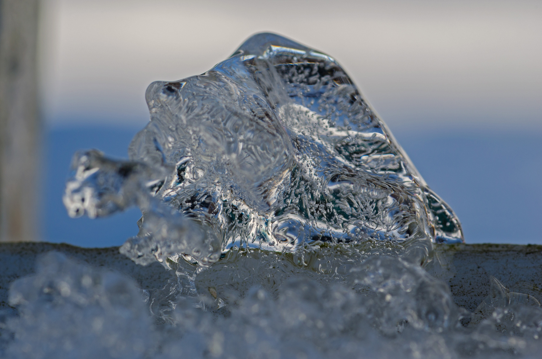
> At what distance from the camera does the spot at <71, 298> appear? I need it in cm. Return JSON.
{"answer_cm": 19.9}
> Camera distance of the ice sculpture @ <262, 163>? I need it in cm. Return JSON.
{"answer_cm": 24.1}
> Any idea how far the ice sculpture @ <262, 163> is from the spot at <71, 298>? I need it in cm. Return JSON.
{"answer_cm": 7.5}
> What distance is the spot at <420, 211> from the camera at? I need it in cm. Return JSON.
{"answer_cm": 25.7}
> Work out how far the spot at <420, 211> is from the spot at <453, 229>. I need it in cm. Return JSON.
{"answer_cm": 1.9}
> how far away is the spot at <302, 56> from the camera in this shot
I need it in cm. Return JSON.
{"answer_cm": 27.2}
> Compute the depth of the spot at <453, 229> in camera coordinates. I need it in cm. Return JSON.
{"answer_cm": 26.8}
